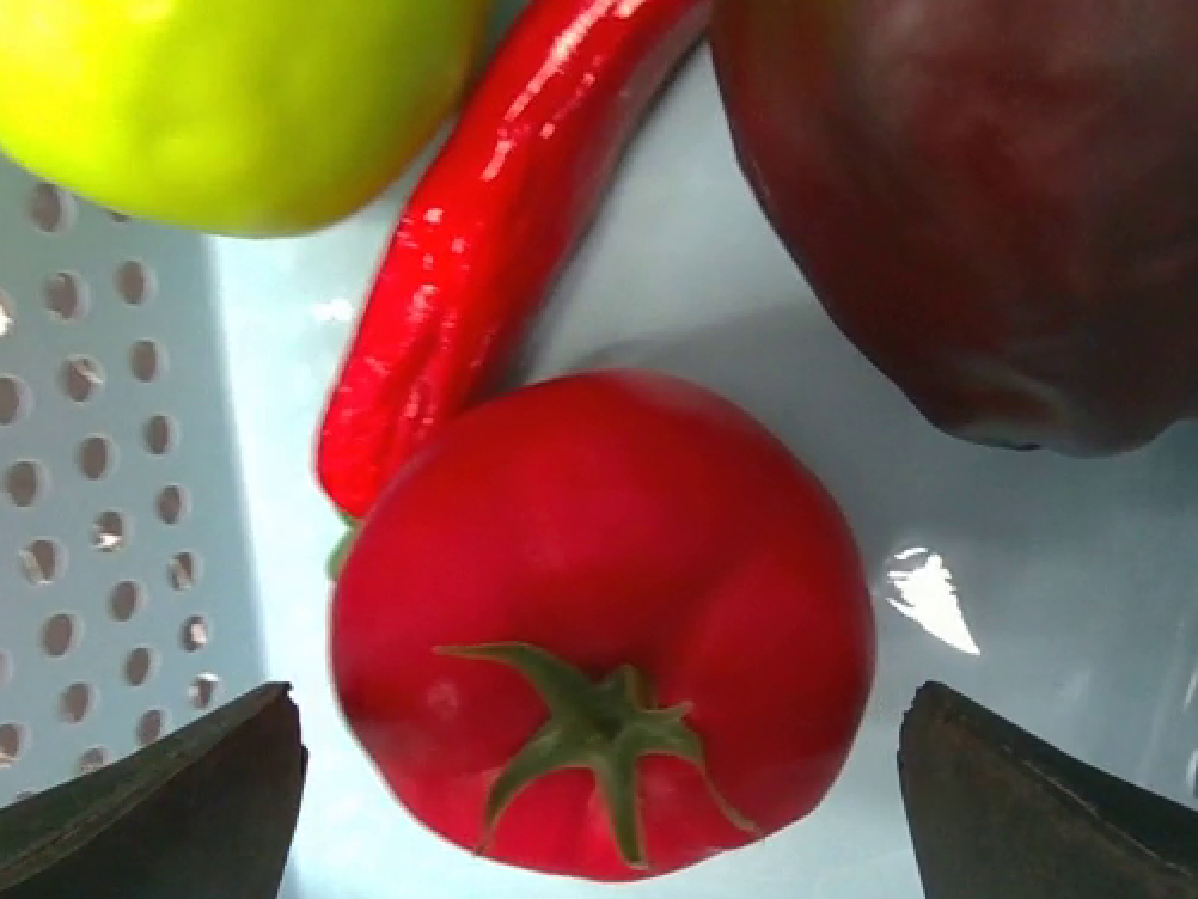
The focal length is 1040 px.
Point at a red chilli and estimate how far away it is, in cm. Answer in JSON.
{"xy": [493, 225], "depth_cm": 15.8}
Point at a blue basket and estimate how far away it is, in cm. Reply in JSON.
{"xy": [3, 417], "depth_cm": 17.5}
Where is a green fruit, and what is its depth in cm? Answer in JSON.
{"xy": [194, 82], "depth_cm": 12.2}
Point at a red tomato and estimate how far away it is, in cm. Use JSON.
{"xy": [601, 620], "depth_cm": 13.1}
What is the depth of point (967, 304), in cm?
11.1
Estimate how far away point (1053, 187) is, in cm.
9.8
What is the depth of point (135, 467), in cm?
20.2
